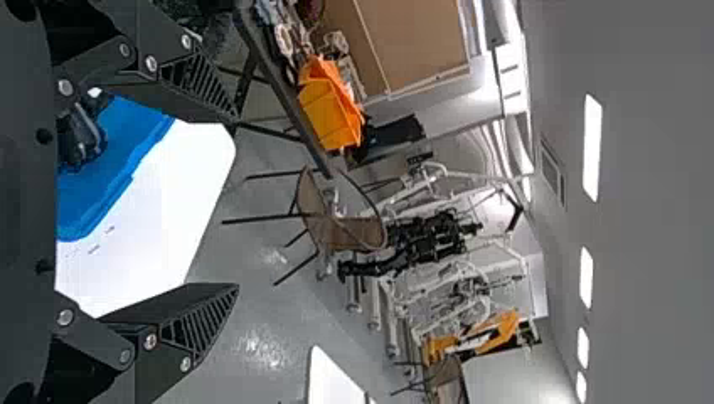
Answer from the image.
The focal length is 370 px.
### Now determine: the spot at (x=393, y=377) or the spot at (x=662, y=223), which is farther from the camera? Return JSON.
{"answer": "spot at (x=393, y=377)"}

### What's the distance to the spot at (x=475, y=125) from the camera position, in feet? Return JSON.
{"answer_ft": 15.9}

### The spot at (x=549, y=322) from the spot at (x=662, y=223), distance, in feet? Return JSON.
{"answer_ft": 15.6}

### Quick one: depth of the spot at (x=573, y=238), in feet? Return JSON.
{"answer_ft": 16.1}

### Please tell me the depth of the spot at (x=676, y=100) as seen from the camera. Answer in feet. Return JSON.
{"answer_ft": 8.0}

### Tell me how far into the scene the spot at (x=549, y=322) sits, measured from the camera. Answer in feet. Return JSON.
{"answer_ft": 23.1}

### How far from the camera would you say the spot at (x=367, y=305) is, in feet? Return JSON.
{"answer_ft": 12.9}

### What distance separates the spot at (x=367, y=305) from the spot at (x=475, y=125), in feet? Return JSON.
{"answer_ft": 9.0}

